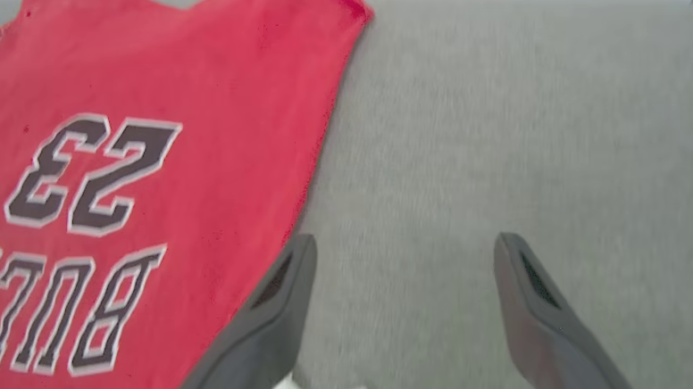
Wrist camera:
- How much farther away does the spot at pixel <89, 195> sit than the spot at pixel <28, 360> (inches)? Format: JSON
- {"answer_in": 1.6}
- Need depth of the spot at pixel <582, 122> from the camera. Give it in inches. Format: JSON
- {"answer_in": 10.0}
- Camera-to-spot at pixel <657, 199> range (inches)? Format: JSON
- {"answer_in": 8.8}
- How far does the camera sit from the spot at pixel <119, 360> (inches)? Format: JSON
- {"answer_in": 9.5}
- What depth does the camera see the spot at pixel <408, 186> at (inches)? Format: JSON
- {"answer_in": 10.1}
- Need depth of the spot at pixel <17, 136> from the camera. Give it in inches. Format: JSON
- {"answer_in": 13.3}
